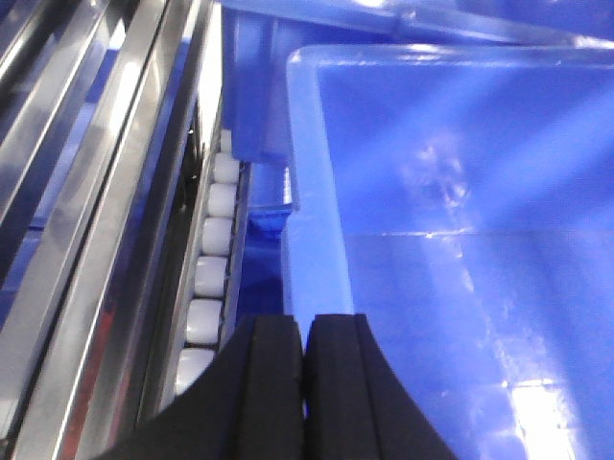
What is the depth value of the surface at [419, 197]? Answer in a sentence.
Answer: The surface at [419, 197] has a depth from the camera of 374 mm.
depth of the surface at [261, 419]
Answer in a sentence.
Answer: From the lens, the surface at [261, 419] is about 81 mm away.
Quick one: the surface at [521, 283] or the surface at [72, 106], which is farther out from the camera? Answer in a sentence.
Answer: Of the two, the surface at [72, 106] and the surface at [521, 283], the farther is the surface at [72, 106].
